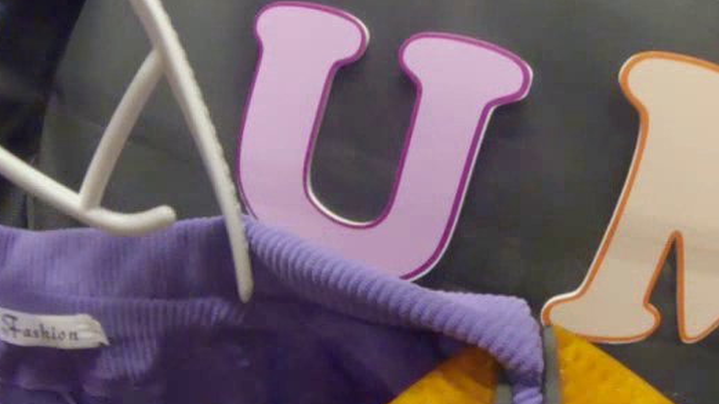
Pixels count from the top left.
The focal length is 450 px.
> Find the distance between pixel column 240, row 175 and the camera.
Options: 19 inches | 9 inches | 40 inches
19 inches
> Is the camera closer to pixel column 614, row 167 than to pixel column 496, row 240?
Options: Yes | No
Yes
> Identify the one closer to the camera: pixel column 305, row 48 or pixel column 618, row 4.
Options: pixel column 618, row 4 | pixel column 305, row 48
pixel column 618, row 4
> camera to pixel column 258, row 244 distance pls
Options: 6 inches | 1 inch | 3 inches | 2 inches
6 inches
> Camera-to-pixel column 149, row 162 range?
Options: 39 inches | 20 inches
20 inches
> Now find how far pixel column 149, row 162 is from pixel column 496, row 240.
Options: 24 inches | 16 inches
16 inches
